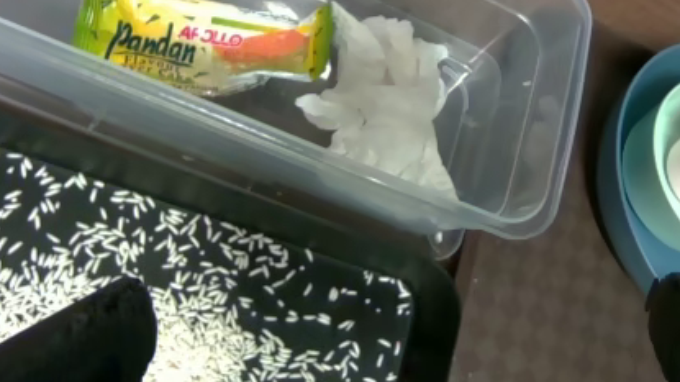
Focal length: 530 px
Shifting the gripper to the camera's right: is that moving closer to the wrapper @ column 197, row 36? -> No
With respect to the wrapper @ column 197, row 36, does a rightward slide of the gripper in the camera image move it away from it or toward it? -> Away from it
